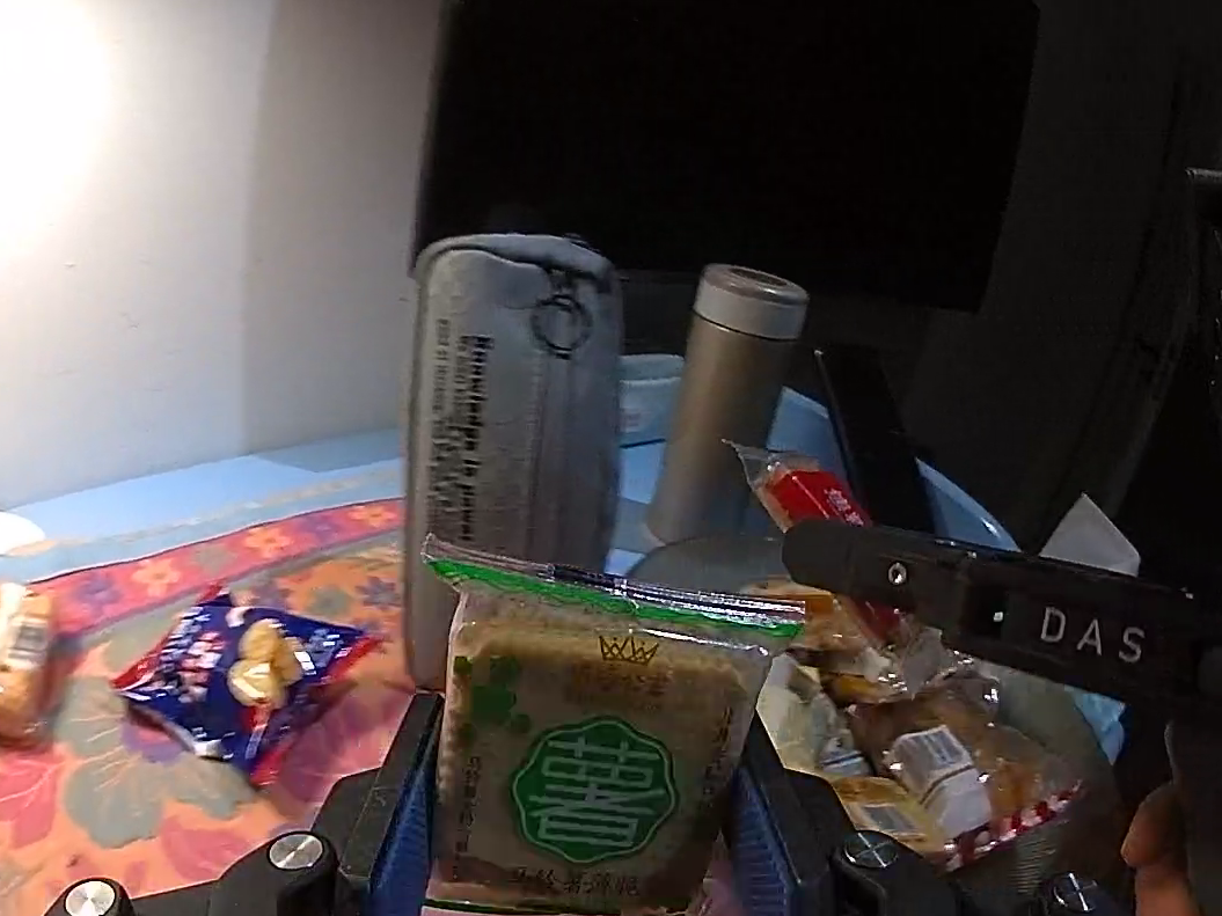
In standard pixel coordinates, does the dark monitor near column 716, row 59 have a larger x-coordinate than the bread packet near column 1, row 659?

Yes

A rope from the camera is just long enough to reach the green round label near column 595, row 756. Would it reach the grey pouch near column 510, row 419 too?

No

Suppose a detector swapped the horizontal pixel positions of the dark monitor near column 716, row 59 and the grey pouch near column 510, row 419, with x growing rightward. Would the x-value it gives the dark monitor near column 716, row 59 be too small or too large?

Too small

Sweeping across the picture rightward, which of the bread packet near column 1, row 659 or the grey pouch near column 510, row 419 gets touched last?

The grey pouch

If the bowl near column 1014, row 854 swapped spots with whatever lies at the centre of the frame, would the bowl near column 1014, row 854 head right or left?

Left

